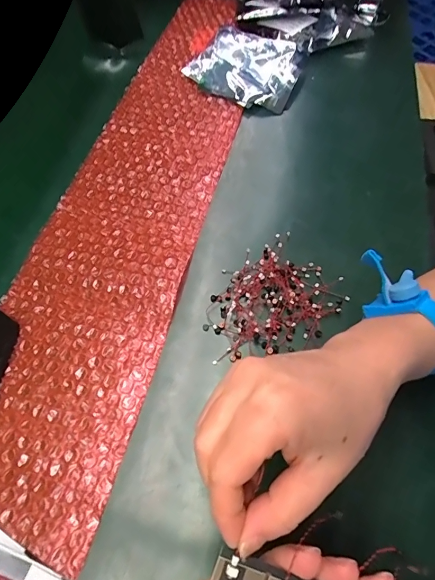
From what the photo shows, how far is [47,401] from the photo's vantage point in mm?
252

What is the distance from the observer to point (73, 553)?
0.212 meters

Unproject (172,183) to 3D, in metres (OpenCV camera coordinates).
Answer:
(-0.043, -0.102, 0.345)

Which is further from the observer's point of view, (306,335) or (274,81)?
(274,81)

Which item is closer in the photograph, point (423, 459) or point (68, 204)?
point (423, 459)

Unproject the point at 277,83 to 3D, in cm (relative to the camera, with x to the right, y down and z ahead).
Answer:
(6.6, -22.5, 39.3)

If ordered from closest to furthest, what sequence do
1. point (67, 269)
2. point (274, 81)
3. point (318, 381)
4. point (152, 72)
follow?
point (318, 381)
point (67, 269)
point (274, 81)
point (152, 72)

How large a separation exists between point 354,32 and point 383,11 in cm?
8.0

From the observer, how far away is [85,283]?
11.57 inches

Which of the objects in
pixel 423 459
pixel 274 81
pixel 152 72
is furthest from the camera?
pixel 152 72

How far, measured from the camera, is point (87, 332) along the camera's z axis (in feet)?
0.906

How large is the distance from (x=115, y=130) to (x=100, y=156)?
0.135ft

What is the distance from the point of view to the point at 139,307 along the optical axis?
283mm

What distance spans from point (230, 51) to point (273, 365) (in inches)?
16.45

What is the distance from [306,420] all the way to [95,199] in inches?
11.46

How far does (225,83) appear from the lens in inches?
16.24

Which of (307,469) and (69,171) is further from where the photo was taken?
(69,171)

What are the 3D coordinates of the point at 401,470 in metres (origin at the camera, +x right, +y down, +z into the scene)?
(0.125, 0.123, 0.244)

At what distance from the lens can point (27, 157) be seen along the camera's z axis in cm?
38.6

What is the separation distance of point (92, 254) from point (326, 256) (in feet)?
0.651

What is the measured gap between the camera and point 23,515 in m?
0.221

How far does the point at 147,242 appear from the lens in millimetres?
311
